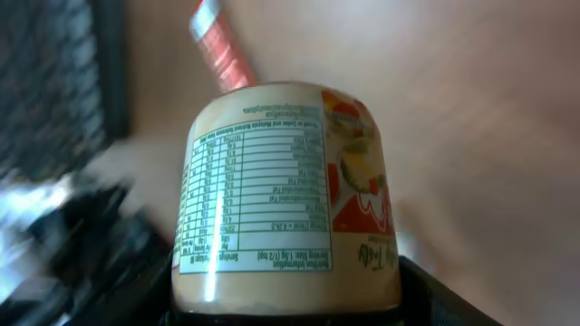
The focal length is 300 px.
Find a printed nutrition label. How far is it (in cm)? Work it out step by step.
Pixel: (285, 189)
Opposite edges: (251, 122), (254, 271)
Apparent size = √((254 − 251)² + (271 − 122)²) = 149 px
True size ≈ 3.6 cm
Depth = focal length × true size / apparent size = 300 × 3.6 / 149 = 7.2 cm
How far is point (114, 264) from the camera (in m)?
0.306
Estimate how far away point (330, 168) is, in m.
0.073
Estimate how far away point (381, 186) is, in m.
0.082
